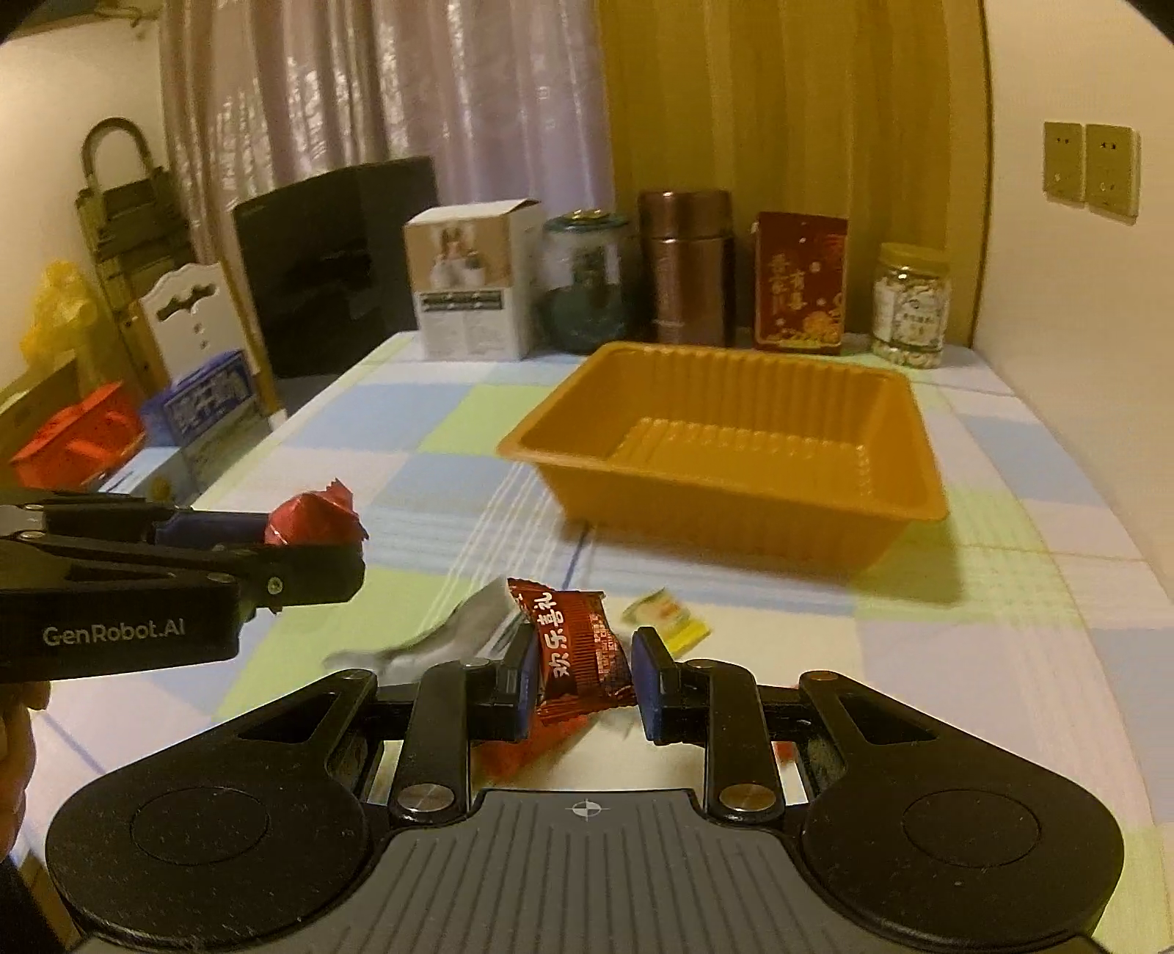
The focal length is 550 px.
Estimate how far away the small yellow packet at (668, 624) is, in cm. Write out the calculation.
True span ≈ 3.9 cm
Edges: (639, 599), (693, 646)
Span in pixels = sqrt((693 - 639)^2 + (646 - 599)^2) = 72 px
Depth = focal length * true span / span in pixels = 550 * 3.9 / 72 = 29.8 cm
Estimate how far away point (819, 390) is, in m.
0.42
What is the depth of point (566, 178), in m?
1.31
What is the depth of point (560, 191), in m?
1.34
